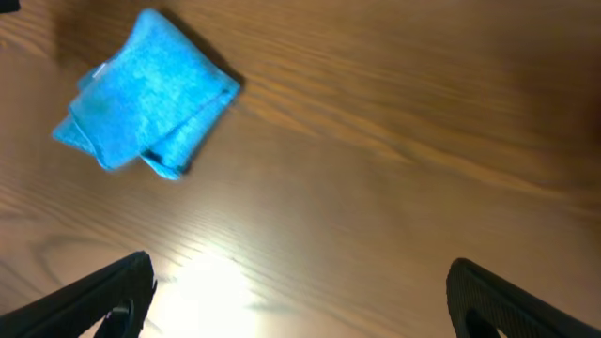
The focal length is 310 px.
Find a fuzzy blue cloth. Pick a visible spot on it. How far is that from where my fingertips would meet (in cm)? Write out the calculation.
Where the fingertips would meet: at (297, 279), depth ≈ 9.5 cm
Fuzzy blue cloth: at (157, 94), depth ≈ 30.6 cm
Ahead = object depth - fingertip depth = 30.6 - 9.5 = 21.1 cm
Right of the fingertips ≈ -14.1 cm
Down from the fingertips ≈ -10.9 cm
Total distance = √(ahead² + right² + down²) = √(21.1² + (-14.1)² + (-10.9)²) = 27.6 cm
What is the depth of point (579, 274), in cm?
28.8
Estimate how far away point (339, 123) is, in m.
0.325
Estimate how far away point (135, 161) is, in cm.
34.4
